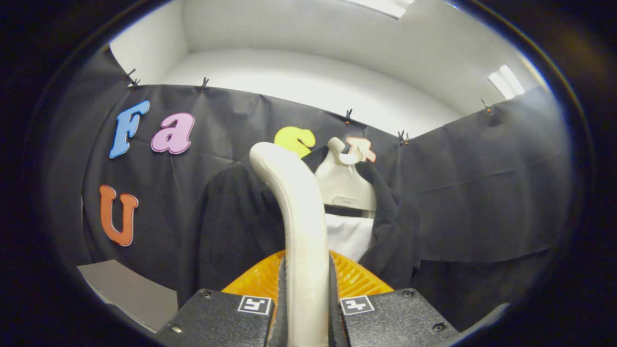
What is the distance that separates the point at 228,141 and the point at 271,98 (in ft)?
1.04

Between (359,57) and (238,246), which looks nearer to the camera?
(238,246)

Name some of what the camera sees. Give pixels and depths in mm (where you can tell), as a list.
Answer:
- pale plastic hanger [342, 186]
- white ceiling [305, 29]
- white garment [349, 236]
- dark jacket [228, 227]: 184 mm
- grey panel [129, 293]
- small square black-and-white marker [255, 303]: 53 mm

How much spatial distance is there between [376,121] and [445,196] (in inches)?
25.90

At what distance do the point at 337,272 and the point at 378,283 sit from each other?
0.03 metres

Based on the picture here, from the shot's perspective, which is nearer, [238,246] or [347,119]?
[238,246]

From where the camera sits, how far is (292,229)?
0.363 ft

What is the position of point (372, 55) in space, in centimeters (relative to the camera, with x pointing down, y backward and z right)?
(-130.7, -123.0, 60.1)

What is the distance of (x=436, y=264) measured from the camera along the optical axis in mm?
553

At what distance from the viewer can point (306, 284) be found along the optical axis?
8.3cm

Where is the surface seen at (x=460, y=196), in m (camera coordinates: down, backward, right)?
(0.101, -0.514, 0.621)

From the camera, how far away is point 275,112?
0.73 m

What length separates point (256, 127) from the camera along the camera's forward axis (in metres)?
0.69

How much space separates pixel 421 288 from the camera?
21.96 inches

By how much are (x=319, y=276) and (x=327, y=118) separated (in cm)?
81.1

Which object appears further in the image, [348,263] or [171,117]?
[171,117]

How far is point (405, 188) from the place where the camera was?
836mm

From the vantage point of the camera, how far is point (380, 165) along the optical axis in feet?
2.77
